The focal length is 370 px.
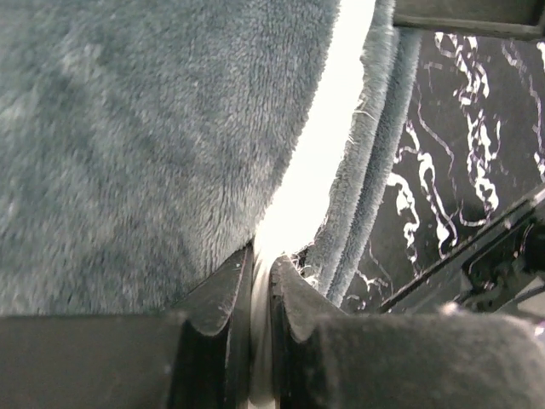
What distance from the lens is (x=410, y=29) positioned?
191 millimetres

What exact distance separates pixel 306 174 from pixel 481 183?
1.095 ft

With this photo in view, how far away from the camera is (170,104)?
0.467 ft

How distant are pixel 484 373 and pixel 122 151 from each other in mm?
134

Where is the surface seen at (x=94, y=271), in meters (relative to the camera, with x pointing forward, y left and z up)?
(0.131, 0.064, -0.024)

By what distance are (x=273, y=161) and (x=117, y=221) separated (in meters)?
0.06

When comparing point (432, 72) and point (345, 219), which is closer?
point (345, 219)

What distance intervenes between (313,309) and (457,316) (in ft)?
0.17

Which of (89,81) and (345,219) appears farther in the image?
(345,219)

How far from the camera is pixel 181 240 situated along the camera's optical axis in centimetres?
13.6

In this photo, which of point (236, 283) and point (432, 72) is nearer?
point (236, 283)

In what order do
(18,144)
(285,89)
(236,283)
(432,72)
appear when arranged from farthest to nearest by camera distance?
(432,72) > (285,89) > (18,144) > (236,283)

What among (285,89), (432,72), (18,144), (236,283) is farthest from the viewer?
(432,72)

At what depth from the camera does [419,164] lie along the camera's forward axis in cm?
37.8

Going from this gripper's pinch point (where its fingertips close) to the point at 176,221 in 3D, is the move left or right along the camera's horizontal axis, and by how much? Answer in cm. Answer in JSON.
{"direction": "left", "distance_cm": 3.1}

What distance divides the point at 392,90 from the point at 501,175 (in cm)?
30.7

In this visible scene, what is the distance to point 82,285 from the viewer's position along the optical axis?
0.424ft

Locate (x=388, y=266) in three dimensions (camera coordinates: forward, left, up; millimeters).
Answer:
(367, -116, -61)

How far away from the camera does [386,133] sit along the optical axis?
0.596ft

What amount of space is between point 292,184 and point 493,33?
120 mm

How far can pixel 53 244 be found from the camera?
128mm

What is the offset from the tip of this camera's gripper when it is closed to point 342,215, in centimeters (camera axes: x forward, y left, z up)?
(1.6, -3.6, 1.4)

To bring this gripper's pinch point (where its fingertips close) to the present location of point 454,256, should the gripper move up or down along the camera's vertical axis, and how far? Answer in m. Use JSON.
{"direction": "down", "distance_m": 0.036}

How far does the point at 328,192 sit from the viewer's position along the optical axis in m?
0.16

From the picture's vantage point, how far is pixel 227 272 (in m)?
0.11

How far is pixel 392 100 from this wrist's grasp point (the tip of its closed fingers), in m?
0.10

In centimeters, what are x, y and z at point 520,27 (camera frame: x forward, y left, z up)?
(16.1, -10.8, 7.7)
